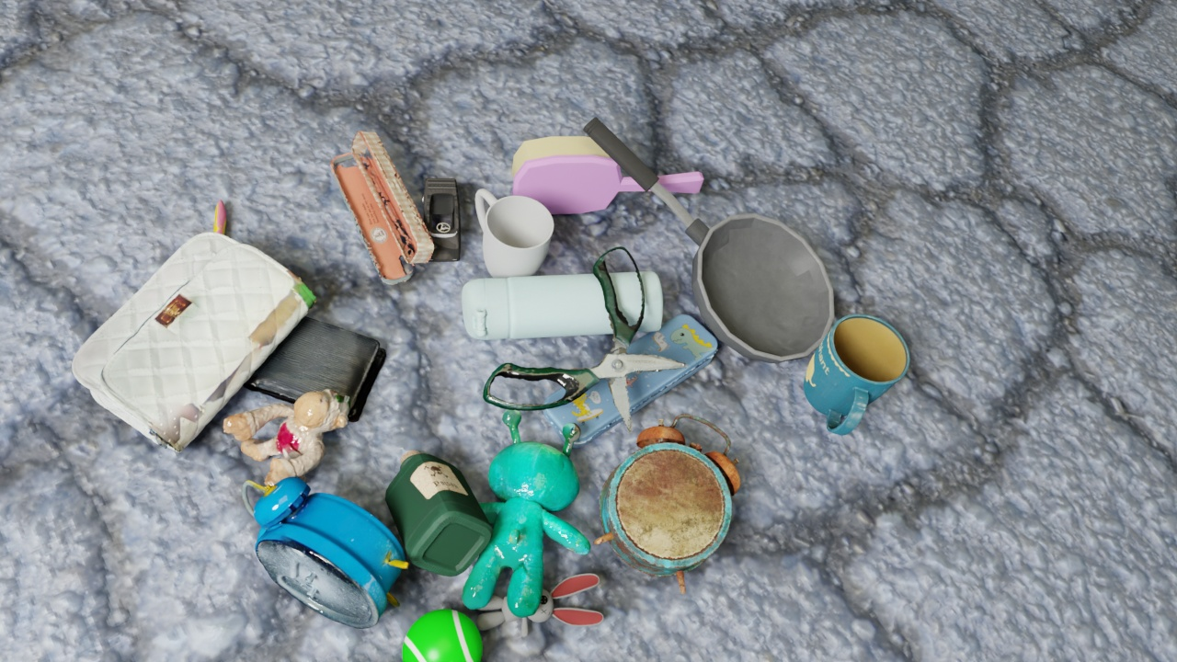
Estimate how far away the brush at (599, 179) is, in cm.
99.0
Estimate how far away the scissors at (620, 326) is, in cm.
83.4
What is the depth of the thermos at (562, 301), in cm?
88.9
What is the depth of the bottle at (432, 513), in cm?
75.0
